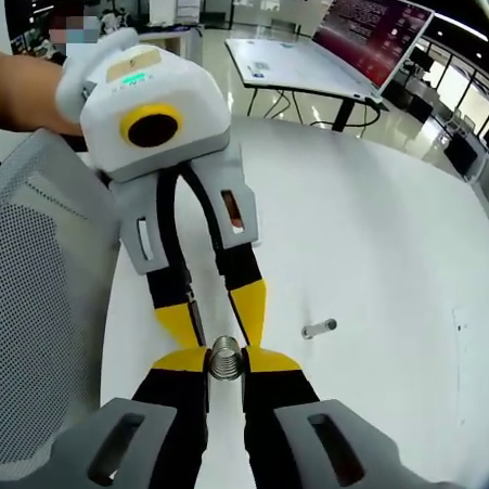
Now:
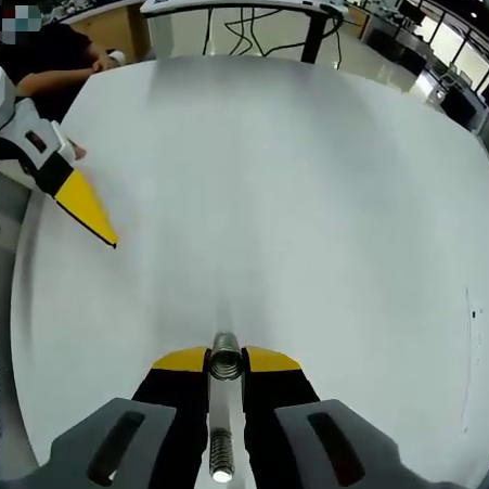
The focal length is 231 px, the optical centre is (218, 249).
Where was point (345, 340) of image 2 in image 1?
[368, 331]
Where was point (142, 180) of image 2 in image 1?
hidden
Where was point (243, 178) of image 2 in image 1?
[305, 226]
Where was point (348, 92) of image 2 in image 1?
[367, 159]
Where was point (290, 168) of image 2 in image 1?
[332, 221]
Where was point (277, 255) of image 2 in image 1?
[328, 276]
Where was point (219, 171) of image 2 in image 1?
[290, 220]
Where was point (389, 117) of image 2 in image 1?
[396, 179]
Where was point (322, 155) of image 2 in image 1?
[351, 212]
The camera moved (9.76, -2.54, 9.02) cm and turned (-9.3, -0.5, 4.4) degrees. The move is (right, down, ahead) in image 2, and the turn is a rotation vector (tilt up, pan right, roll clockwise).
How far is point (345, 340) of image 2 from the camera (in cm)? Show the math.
Same point in image 1: (368, 331)
Lens distortion: too large to triangulate
Depth ≈ 15.9 cm
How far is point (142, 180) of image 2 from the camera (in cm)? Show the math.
Same point in image 1: hidden, so can't triangulate
Depth ≈ 20.6 cm
